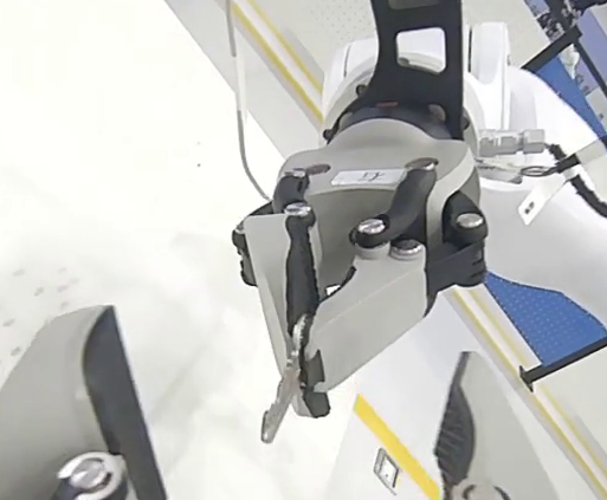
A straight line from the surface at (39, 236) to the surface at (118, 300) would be 6 cm long.
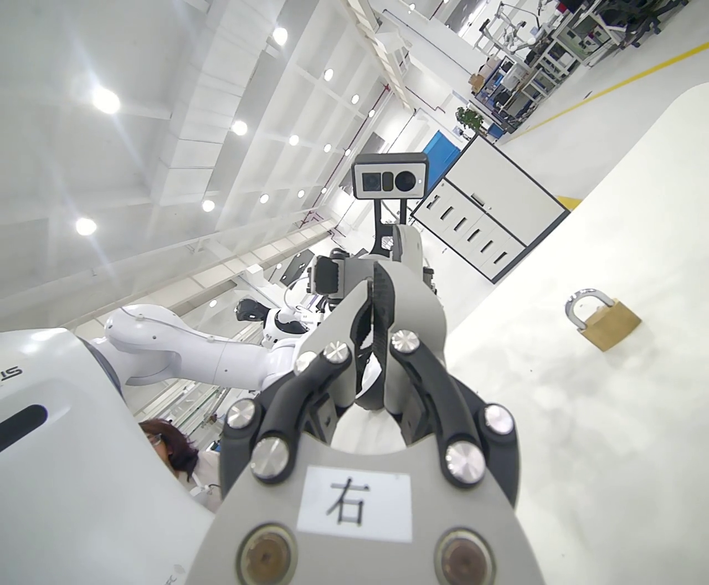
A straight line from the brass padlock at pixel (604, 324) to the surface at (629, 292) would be 6 cm long.
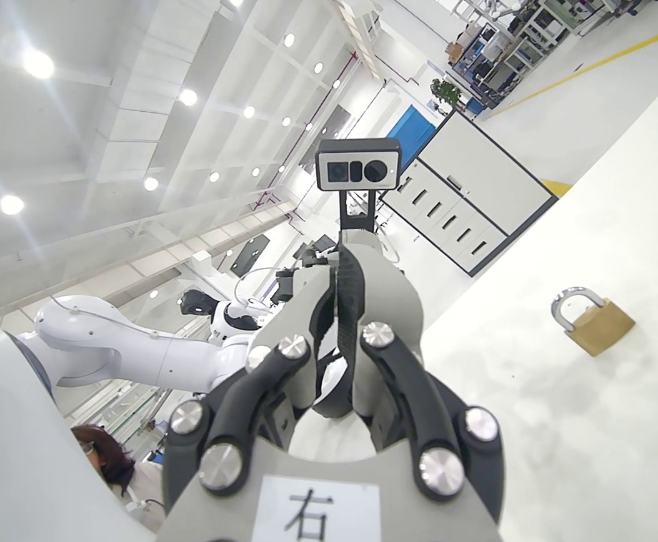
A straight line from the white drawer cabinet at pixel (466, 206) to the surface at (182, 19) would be 316 cm long.
